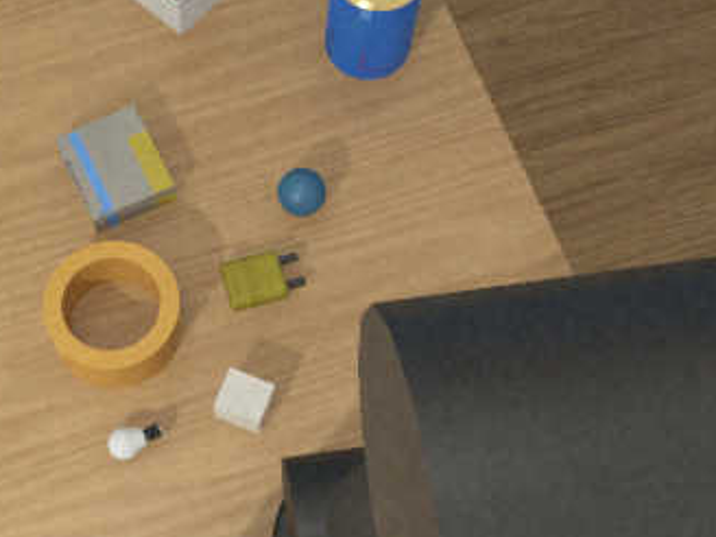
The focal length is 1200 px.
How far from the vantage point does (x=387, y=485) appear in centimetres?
32.6

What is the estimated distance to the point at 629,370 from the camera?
277 mm

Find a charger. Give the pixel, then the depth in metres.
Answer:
[258, 280], 0.943 metres

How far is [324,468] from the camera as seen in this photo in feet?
2.507

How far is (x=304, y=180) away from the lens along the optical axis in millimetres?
959

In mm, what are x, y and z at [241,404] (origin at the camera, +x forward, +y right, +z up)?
(892, -88, -102)

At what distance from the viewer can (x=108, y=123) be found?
3.217ft

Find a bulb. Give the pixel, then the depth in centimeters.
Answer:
[132,439], 88.3 centimeters

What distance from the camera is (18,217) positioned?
3.183ft

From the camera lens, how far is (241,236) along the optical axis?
97.9 cm

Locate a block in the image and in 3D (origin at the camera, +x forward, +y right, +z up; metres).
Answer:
[243, 400], at (0.893, -0.086, -0.099)

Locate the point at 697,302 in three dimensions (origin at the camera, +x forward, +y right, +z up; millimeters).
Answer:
(294, 79, -8)

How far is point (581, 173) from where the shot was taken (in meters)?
2.013
